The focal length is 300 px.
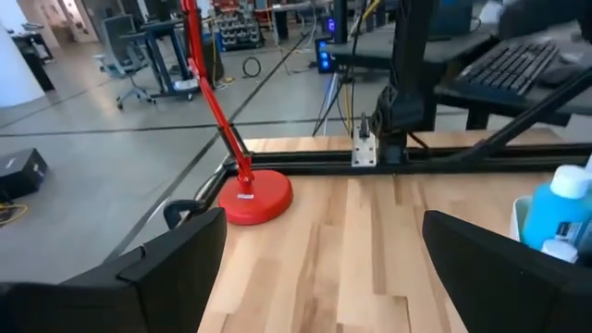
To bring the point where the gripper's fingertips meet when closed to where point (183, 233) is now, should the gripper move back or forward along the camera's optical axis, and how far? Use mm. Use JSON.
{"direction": "back", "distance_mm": 26}

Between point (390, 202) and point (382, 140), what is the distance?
127 mm

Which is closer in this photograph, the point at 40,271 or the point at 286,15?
the point at 40,271

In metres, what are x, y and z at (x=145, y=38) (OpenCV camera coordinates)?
(-1.854, -1.588, 3.598)

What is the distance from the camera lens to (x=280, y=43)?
19.255 feet

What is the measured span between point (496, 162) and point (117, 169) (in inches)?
110.90

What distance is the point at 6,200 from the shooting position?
2361 millimetres

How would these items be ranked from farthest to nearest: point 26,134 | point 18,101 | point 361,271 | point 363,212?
point 18,101 → point 26,134 → point 363,212 → point 361,271

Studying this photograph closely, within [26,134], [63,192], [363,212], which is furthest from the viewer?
[26,134]

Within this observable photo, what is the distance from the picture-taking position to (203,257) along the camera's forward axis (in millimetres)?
88

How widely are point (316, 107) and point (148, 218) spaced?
6.618ft

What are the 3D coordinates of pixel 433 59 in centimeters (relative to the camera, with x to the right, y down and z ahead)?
(35.4, -28.8, 78.2)

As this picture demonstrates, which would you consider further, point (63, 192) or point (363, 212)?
point (63, 192)

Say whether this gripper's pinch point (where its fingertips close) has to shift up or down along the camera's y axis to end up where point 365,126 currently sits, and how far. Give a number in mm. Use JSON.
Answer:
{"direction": "up", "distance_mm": 121}

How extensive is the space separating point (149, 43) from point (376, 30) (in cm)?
345.0

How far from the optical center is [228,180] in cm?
66.0

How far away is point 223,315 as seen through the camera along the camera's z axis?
397 millimetres

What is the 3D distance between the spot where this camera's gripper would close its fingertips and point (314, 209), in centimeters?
44.8

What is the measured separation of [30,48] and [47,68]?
3.169ft

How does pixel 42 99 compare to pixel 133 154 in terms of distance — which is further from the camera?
pixel 42 99

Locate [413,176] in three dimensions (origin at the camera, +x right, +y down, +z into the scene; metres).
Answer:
(0.228, 0.014, 0.596)

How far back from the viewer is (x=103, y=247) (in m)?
1.80

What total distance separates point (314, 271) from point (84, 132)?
392.8 centimetres

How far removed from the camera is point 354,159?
635 millimetres

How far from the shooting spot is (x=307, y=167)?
2.125 ft

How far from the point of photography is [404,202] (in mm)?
537

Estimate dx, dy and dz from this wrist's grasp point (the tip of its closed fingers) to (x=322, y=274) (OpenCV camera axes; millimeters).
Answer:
(24, 133, 323)
